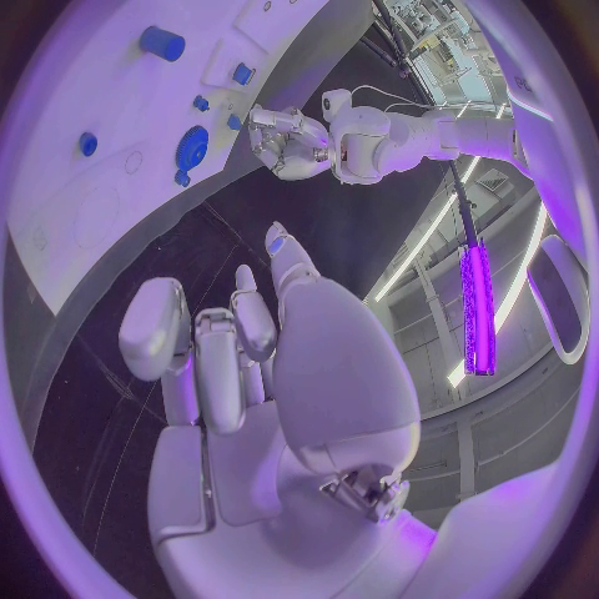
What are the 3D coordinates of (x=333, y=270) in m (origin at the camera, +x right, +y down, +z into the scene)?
(0.297, -0.173, 1.226)

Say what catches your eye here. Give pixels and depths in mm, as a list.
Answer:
- disc (192, 147): 178 mm

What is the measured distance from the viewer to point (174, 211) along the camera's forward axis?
0.272 metres

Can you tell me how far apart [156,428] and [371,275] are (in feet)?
5.063

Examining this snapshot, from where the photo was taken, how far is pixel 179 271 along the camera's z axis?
2.331 ft

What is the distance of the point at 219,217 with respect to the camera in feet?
3.049

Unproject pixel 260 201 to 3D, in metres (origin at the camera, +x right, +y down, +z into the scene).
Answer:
(-0.206, -0.478, 0.952)

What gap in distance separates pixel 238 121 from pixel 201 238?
722 mm

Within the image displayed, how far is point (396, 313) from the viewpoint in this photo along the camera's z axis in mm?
2725

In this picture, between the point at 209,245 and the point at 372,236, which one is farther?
the point at 372,236

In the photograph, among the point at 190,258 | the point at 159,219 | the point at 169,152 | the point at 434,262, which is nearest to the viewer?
the point at 169,152

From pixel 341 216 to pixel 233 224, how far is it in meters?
0.699

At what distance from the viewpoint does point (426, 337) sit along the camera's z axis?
215.3 centimetres

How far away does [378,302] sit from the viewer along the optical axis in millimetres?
2515

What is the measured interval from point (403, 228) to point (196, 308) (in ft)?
4.830

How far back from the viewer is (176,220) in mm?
296

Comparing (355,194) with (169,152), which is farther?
(355,194)

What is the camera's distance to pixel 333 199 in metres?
0.993
